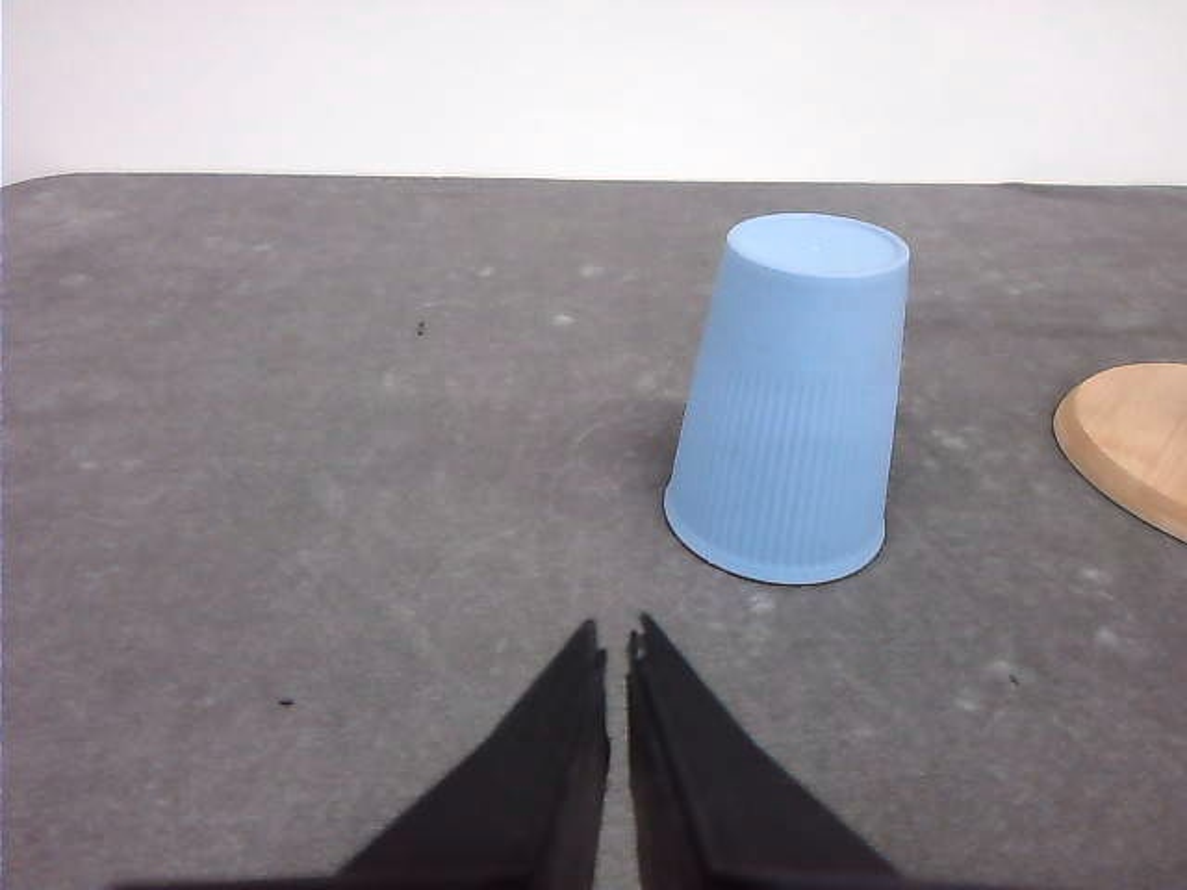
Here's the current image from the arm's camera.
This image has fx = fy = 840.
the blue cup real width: 0.068 m
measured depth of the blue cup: 0.283 m
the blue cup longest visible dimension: 0.127 m
